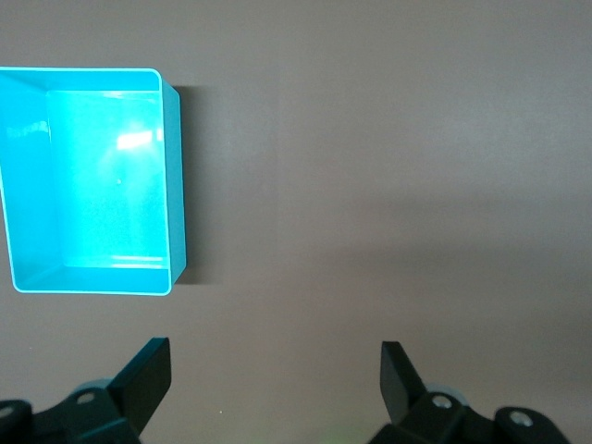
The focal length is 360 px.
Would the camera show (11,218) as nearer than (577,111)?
Yes

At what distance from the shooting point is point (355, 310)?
63.9 cm

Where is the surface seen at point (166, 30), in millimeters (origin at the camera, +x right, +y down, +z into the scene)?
(-208, -308, 562)

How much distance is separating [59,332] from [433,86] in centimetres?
78.3

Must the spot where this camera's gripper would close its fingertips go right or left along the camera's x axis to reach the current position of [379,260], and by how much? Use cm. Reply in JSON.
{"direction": "right", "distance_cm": 15.0}

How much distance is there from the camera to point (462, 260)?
0.62 metres

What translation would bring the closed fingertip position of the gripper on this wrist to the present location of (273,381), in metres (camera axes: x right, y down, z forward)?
(-0.037, 0.228, 0.501)

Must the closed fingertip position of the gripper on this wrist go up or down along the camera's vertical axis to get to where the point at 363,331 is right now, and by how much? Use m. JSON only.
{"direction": "down", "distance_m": 0.128}

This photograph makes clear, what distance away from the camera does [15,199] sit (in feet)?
1.72

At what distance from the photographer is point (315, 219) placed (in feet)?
2.01

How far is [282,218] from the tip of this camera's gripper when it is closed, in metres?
0.45

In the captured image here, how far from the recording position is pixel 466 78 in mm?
568

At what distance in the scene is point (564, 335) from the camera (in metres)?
0.64

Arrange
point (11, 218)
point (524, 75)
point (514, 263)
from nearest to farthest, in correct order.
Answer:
point (11, 218) < point (524, 75) < point (514, 263)

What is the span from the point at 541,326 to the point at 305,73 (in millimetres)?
607

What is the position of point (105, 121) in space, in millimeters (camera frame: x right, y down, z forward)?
(-320, -173, 590)

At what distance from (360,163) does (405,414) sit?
0.52 m

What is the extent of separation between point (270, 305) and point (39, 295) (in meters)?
0.42

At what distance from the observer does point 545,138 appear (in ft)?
1.91

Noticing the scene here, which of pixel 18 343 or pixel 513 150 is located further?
pixel 18 343

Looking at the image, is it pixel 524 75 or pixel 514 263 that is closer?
pixel 524 75

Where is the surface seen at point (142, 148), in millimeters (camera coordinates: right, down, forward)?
(-261, -130, 597)

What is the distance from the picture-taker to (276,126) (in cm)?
58.6

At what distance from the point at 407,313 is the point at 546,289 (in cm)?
24.8

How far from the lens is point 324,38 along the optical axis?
1.839 ft

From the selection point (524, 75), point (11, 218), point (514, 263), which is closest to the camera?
point (11, 218)

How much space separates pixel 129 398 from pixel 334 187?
20.25 inches
